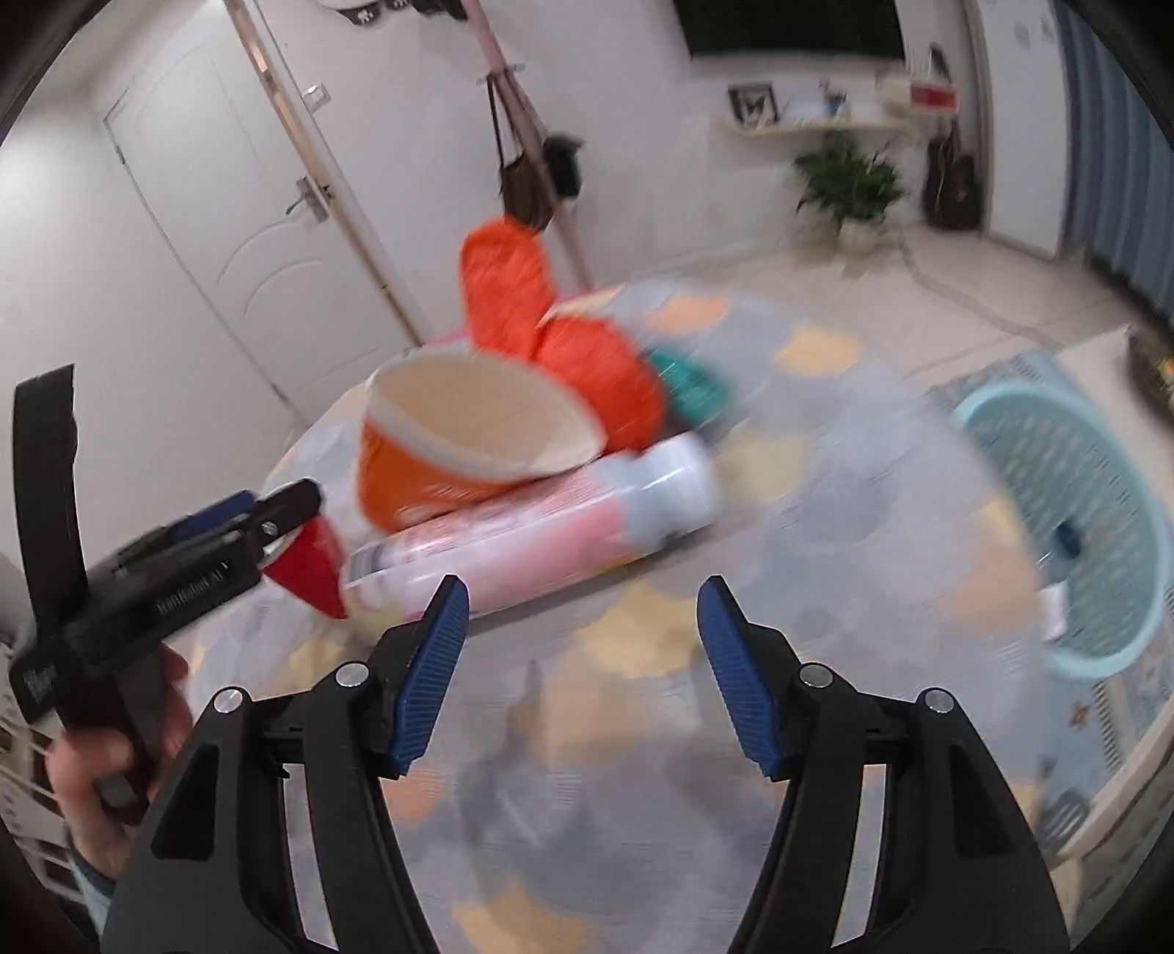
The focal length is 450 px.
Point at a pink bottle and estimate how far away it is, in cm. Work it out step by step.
Pixel: (551, 536)
Endpoints: (515, 491), (552, 593)
Size in pixels = sqrt((552 - 515)^2 + (593 - 491)^2) = 109 px
Actual size: about 4.5 cm
Distance from the camera = focal length * actual size / size in pixels = 450 * 4.5 / 109 = 18.6 cm
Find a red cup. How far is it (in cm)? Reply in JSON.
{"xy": [312, 566], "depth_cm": 18.9}
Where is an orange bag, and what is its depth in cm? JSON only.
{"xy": [558, 338], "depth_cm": 20.1}
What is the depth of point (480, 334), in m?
0.23
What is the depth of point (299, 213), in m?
1.21
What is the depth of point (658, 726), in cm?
15.7
